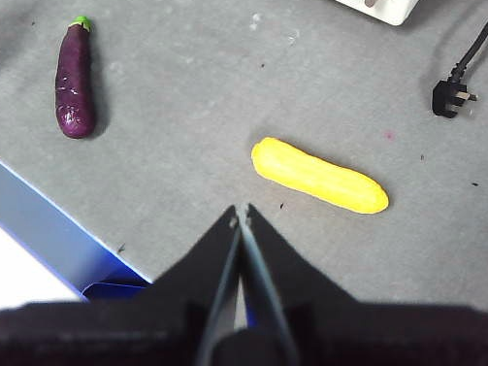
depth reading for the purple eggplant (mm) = 471
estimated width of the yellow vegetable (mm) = 34
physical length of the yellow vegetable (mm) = 135
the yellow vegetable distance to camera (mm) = 401
